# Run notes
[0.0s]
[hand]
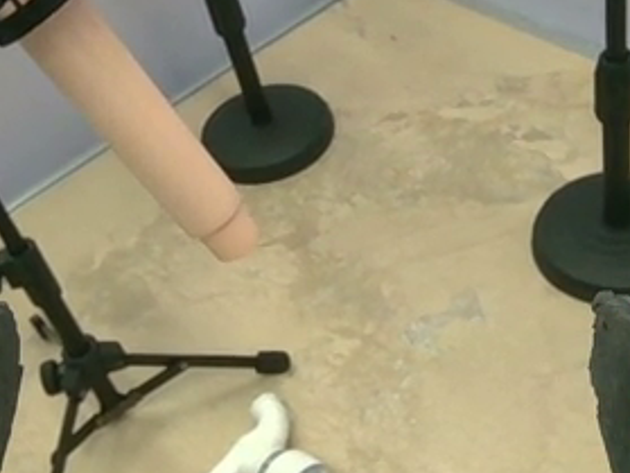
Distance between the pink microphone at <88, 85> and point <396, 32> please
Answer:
about 508 millimeters
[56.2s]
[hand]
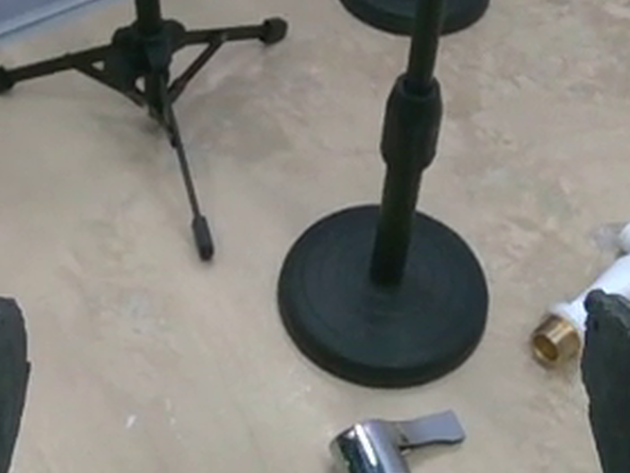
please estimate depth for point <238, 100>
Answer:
about 613 millimeters
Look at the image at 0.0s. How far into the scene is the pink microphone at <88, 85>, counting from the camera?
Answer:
about 402 millimeters
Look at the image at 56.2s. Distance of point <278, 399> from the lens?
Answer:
about 481 millimeters
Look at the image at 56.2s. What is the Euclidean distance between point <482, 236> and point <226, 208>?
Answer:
about 145 millimeters
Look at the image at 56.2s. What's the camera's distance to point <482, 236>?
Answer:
about 554 millimeters
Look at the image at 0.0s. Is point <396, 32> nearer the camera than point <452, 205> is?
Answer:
no
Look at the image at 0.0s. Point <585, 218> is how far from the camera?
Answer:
about 643 millimeters
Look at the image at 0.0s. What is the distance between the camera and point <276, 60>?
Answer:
about 876 millimeters
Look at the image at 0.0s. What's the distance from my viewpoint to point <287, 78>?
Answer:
about 852 millimeters
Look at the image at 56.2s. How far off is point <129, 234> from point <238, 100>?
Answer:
about 122 millimeters
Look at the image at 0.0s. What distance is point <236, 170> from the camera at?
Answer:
about 762 millimeters
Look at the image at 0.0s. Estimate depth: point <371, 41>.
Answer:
about 865 millimeters
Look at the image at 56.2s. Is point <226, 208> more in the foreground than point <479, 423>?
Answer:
no
